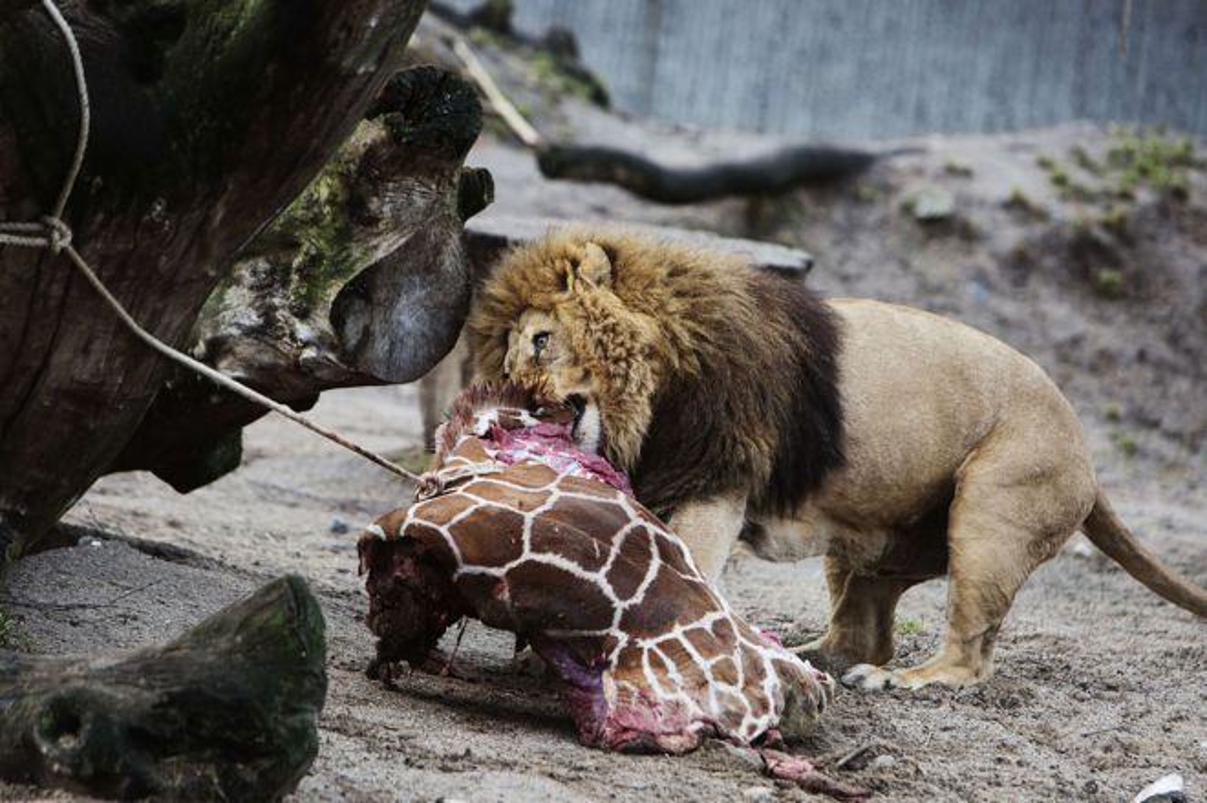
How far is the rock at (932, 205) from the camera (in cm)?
2551.6
